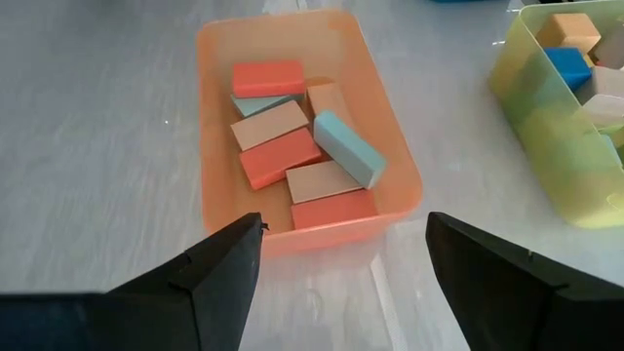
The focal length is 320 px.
### Please find the distance between the orange plastic tray seen at column 315, row 37 and the gripper's fingertips.
around 0.214 m

### can u tell if the yellow tray seen at column 579, row 172 is left or right of gripper
right

### depth of the yellow tray seen at column 579, row 172
around 0.222 m

